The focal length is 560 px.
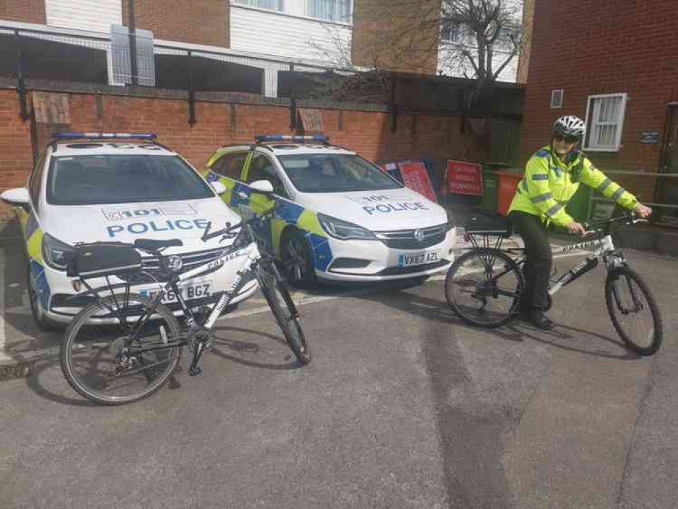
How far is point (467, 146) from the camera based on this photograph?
13242mm

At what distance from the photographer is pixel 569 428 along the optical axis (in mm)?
3309

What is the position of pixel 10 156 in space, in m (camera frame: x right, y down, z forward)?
(-4.89, -1.46, 8.34)

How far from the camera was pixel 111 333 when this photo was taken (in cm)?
375

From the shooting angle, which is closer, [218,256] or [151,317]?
[151,317]

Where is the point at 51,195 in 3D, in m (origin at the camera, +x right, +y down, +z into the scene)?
(-2.53, -0.52, 4.92)

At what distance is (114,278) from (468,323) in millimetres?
2969

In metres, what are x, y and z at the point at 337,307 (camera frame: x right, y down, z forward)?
(-0.01, 0.52, 5.44)

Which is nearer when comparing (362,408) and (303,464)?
(303,464)

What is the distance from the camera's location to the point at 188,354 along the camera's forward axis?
4.31 meters

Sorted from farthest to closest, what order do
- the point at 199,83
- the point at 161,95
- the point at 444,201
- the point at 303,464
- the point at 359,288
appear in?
1. the point at 199,83
2. the point at 444,201
3. the point at 161,95
4. the point at 359,288
5. the point at 303,464

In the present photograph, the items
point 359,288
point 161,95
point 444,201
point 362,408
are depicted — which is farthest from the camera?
point 444,201

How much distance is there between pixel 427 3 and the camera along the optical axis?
1517 cm

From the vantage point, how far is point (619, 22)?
10102 mm

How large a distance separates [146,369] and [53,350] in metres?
1.15

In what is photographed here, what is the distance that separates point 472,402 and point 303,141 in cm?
554

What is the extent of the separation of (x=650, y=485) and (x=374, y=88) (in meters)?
12.0

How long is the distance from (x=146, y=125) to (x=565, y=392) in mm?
8062

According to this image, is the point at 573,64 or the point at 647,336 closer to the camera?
the point at 647,336

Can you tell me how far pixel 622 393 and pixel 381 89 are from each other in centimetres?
1097

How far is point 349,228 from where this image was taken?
5473mm

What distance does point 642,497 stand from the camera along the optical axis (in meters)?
2.70

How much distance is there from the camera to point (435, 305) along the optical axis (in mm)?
5590
